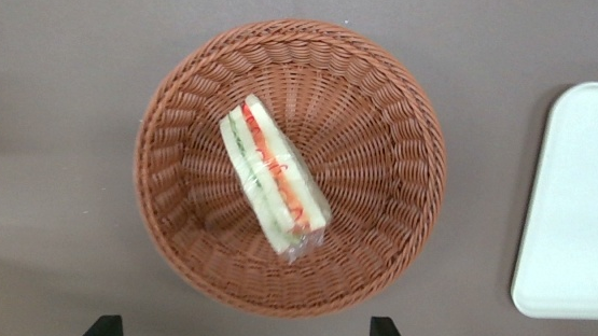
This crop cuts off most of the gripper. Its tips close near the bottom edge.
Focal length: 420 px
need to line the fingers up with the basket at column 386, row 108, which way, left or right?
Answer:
Right.
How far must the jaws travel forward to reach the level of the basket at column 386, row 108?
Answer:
Approximately 25.7 cm.
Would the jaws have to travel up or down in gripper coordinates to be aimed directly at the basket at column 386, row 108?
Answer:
Up.
